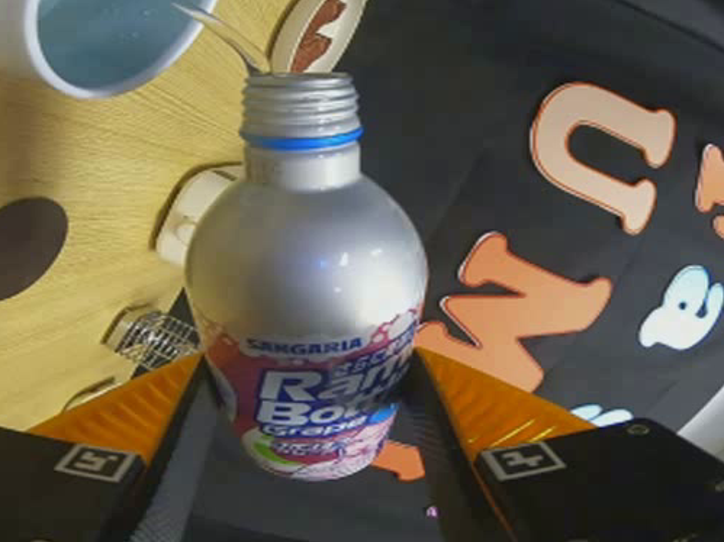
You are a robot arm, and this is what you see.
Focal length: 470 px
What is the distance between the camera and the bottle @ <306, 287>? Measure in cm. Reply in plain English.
Depth: 10.4 cm.

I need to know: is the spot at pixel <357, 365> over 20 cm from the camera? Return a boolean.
False

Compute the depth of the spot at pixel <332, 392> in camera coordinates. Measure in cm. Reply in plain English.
Looks like 12.4 cm.

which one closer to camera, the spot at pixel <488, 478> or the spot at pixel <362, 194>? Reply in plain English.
The spot at pixel <488, 478>, by the look of it.

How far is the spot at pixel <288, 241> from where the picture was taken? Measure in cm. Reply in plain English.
10.2 cm from the camera.

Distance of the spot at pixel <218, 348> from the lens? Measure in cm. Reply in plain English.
That's 12.1 cm.

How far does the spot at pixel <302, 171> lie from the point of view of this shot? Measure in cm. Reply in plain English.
The camera is 10.1 cm from the spot at pixel <302, 171>.

